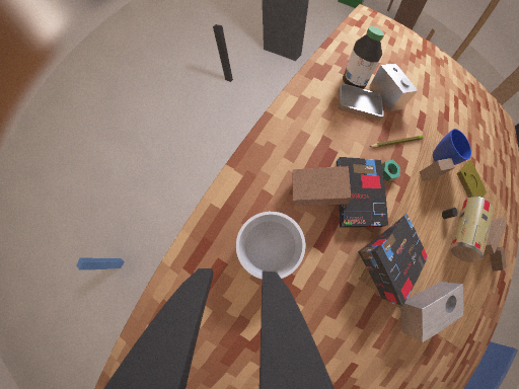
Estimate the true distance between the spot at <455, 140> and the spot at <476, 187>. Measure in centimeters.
13 centimeters
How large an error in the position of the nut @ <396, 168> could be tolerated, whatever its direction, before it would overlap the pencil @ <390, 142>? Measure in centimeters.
3 centimeters
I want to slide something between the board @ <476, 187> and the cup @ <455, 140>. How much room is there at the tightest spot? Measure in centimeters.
4 centimeters
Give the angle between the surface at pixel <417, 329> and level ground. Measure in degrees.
89°
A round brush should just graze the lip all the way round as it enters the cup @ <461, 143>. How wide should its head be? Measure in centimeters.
6 centimeters
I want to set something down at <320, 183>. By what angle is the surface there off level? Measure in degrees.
16°
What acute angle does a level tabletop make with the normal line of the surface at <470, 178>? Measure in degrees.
85°
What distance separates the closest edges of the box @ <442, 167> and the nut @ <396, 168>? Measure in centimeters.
6 centimeters
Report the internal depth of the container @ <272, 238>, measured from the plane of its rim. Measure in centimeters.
6 centimeters
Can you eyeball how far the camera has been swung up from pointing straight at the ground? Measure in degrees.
15°
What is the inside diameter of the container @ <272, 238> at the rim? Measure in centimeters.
8 centimeters
